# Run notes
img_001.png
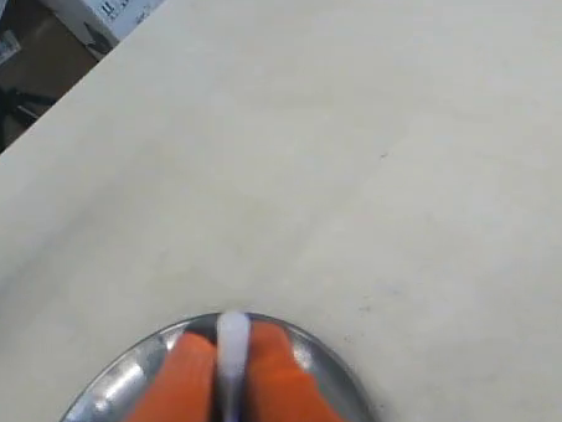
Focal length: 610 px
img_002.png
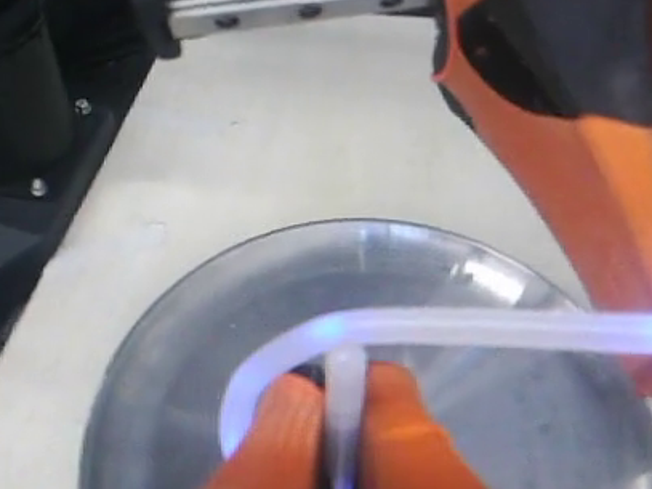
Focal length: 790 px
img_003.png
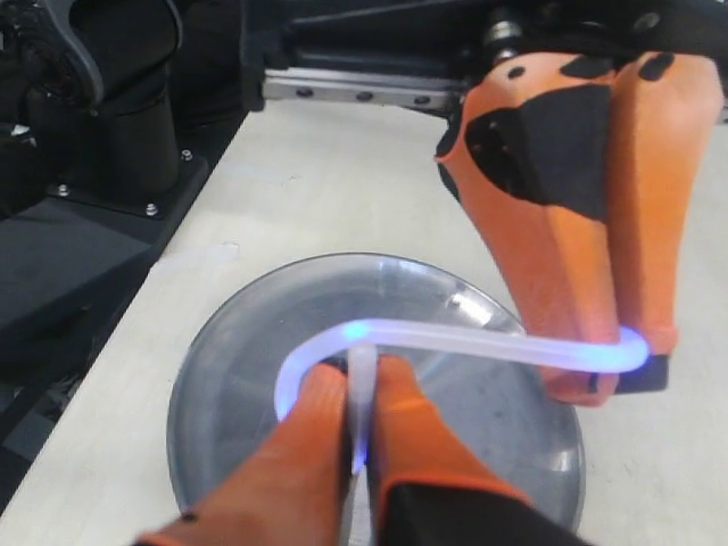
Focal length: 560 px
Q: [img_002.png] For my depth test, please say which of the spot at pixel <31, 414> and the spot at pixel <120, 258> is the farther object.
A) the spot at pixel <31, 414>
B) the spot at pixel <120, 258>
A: B)
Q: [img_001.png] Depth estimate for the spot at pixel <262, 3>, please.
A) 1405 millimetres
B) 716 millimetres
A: B)
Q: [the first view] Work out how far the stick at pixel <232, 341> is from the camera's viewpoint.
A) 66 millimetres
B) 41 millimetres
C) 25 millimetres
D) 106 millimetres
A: D)
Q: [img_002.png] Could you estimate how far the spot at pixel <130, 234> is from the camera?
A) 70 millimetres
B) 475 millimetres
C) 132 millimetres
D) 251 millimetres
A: B)
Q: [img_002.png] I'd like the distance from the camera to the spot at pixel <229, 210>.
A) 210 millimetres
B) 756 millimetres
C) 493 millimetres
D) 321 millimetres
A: C)
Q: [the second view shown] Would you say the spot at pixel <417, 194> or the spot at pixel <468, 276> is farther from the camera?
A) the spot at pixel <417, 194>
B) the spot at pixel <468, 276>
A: A)
